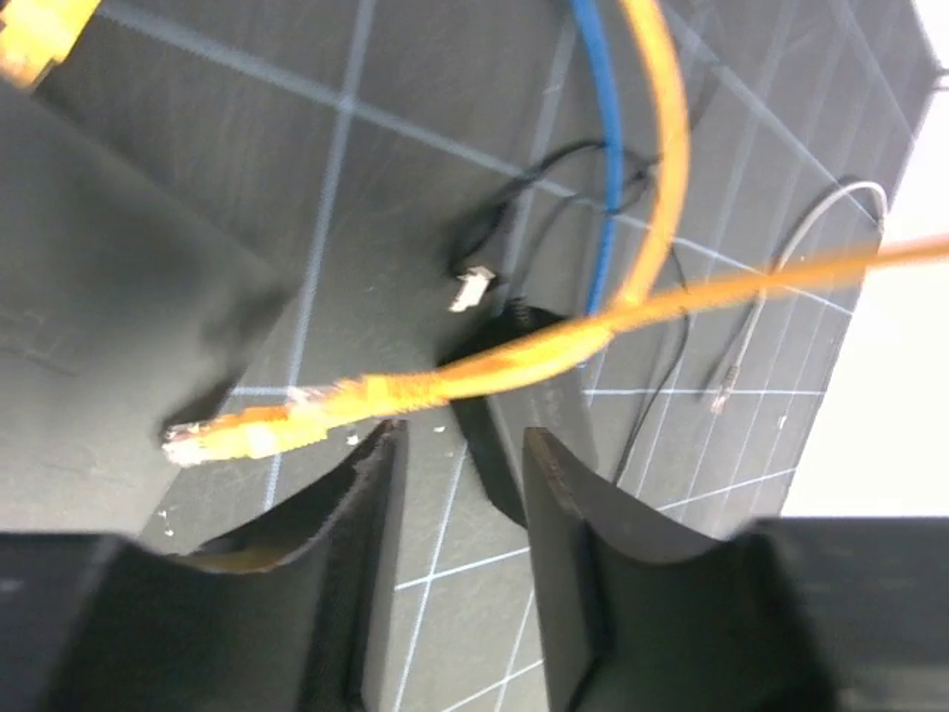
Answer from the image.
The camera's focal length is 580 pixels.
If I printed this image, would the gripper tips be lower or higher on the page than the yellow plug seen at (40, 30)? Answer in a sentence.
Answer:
The gripper tips are lower in the image.
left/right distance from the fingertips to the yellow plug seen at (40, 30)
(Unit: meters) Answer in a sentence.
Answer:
The TCP must translate sideways to align with the yellow plug seen at (40, 30), by 0.097 meters left.
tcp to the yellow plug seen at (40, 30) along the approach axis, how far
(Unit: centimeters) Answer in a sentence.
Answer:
Along the tool axis, the yellow plug seen at (40, 30) sits beyond the tool tip by 6.3 centimeters.
